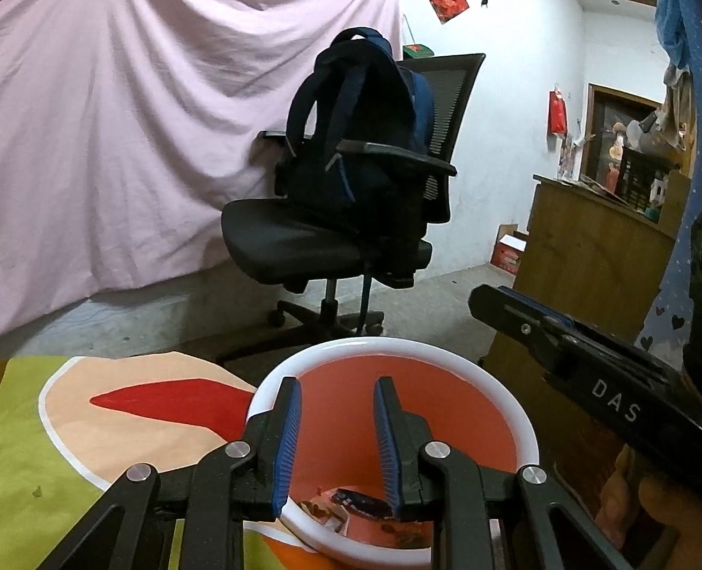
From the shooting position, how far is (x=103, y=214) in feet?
2.333

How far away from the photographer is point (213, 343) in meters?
1.096

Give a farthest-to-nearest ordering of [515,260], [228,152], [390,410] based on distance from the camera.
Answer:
1. [515,260]
2. [228,152]
3. [390,410]

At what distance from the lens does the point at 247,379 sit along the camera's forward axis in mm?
943

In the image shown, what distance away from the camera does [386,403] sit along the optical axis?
0.321 ft

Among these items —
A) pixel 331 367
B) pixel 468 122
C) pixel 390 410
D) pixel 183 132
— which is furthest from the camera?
pixel 468 122

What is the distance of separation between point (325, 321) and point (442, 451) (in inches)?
34.14

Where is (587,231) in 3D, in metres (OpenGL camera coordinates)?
(0.564, 0.134, -0.628)

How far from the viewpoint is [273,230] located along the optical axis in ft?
2.232

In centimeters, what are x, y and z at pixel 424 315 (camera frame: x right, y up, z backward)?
(33.5, -13.8, -146.7)

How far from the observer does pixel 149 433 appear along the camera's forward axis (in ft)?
0.593

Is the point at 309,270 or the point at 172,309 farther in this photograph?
the point at 172,309

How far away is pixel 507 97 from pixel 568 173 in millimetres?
1685

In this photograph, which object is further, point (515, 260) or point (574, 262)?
point (515, 260)

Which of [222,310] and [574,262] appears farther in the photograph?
[222,310]

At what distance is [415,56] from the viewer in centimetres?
101.6

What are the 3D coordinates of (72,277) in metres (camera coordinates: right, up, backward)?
(-0.816, 0.036, -0.710)

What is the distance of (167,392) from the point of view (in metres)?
0.225

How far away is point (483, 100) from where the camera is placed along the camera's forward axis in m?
1.564

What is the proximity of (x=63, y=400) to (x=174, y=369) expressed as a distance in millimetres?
110

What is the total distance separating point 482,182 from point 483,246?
0.476 meters

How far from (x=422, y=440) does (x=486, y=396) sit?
302 millimetres

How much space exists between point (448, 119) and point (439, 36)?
1.014 metres
